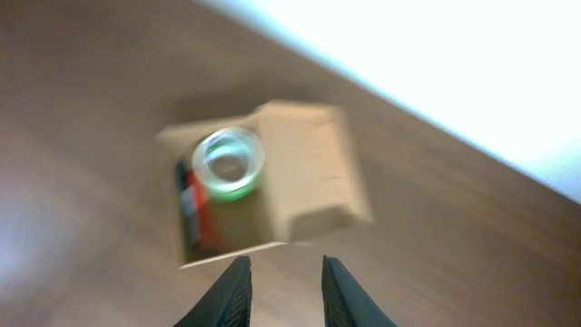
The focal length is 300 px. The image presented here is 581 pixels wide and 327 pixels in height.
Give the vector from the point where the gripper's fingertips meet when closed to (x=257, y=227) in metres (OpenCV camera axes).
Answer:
(-0.054, 0.080, 0.427)

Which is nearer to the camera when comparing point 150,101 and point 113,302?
point 113,302

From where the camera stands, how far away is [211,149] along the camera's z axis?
49.4cm

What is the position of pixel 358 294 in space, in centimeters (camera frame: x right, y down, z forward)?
(1.6, 3.0, 6.7)

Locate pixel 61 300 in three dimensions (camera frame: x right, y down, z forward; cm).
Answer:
(-33.9, 20.6, 43.7)

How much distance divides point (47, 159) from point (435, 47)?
0.68 meters

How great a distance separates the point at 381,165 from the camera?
0.61 m

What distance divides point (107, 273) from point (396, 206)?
519mm

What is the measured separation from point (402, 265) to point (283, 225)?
24.1cm

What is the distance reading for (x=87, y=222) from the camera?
47.8cm

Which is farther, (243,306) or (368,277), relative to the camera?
(368,277)

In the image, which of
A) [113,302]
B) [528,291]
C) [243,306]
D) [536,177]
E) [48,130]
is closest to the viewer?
[243,306]

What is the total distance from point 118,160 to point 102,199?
2.86 inches

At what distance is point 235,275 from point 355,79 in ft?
2.14

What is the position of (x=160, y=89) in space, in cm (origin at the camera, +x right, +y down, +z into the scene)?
(-25.3, -14.5, 58.1)

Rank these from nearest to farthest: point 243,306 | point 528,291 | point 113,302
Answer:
point 243,306 → point 113,302 → point 528,291

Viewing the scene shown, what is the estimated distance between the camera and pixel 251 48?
25.66 inches

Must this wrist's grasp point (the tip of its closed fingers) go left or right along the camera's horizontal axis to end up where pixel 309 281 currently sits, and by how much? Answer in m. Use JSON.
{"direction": "right", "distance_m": 0.037}

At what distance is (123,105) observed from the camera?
55.7 cm

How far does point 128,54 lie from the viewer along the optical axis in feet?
1.95

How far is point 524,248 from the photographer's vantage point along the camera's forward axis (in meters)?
0.60

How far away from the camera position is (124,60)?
0.59m

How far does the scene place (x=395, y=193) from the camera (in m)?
0.59

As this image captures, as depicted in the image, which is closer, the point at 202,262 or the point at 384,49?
the point at 202,262

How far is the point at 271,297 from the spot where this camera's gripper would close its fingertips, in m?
0.43

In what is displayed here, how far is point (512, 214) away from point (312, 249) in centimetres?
44.4

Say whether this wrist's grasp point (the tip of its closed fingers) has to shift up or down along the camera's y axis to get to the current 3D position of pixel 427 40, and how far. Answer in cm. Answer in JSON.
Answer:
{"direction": "up", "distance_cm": 23.4}
